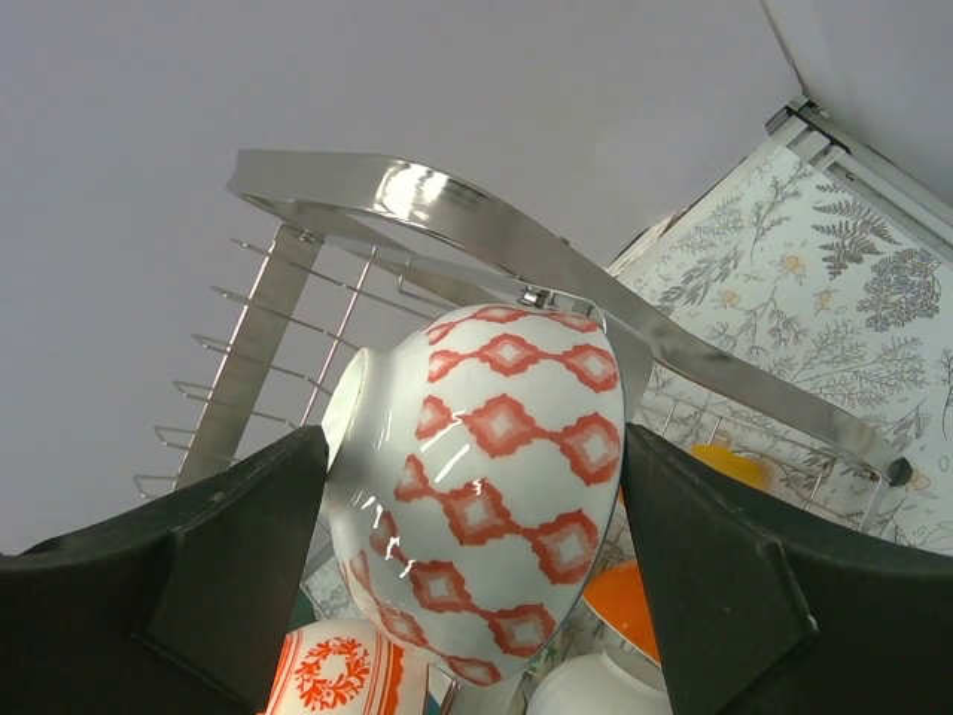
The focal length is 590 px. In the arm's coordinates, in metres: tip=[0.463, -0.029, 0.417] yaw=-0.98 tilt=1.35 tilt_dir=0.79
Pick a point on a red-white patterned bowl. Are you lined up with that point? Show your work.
Red-white patterned bowl: at (474, 438)
Spot straight below the gripper: (471, 439)
Gap right in the picture ≈ 0.009 m
Gap up in the picture ≈ -0.004 m
Picture right, in the arm's axes = (cos(yaw), sin(yaw)) = (cos(-0.98), sin(-0.98)) = (0.557, -0.830)
Picture up, in the arm's axes = (-sin(yaw), cos(yaw)) = (0.830, 0.557)
Move = gap right * picture right + gap up * picture up = 0.009 * (0.557, -0.830) + (-0.004) * (0.830, 0.557) = (0.002, -0.010) m
Goal = tip + move = (0.463, -0.029) + (0.002, -0.010) = (0.465, -0.039) m
Distance to move = sqrt(0.002^2 + (-0.010)^2) = 0.010 m
Lined up (within 0.02 m)? 0.010 < 0.02, so yes
